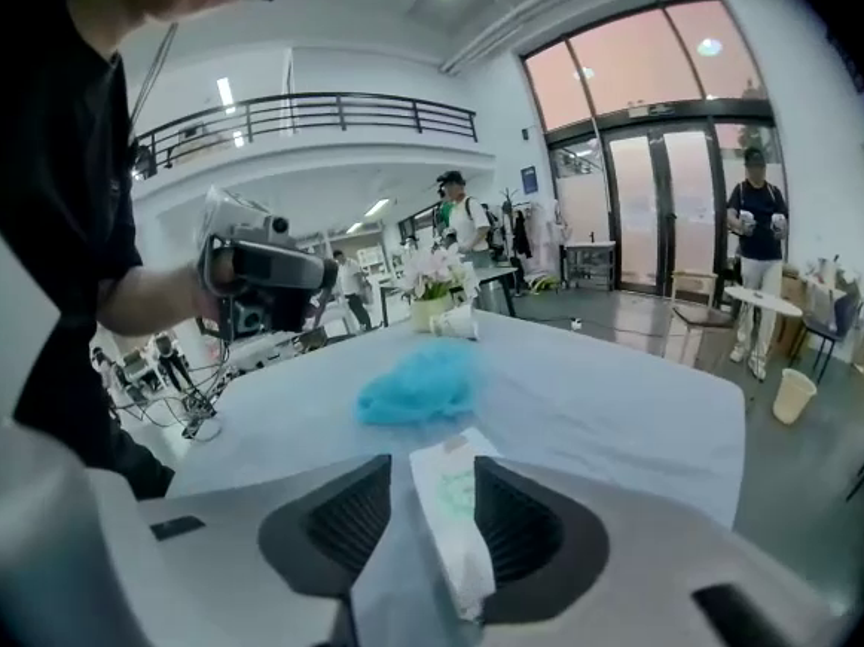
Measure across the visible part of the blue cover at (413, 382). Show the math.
Physical span ≈ 13.4 cm
Endpoints: (368, 382), (475, 382)
Span in the image = 475 − 368 = 107 px
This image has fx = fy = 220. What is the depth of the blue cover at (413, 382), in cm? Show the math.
Distance = focal length × physical span ÷ span in the image = 220 × 13.4 ÷ 107 = 27.6 cm
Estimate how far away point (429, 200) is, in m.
5.11
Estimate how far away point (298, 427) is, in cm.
28.1
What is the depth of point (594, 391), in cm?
23.6
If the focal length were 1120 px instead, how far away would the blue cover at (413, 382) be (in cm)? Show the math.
Distance = focal length × physical span ÷ span in the image = 1120 × 13.4 ÷ 107 = 140.3 cm
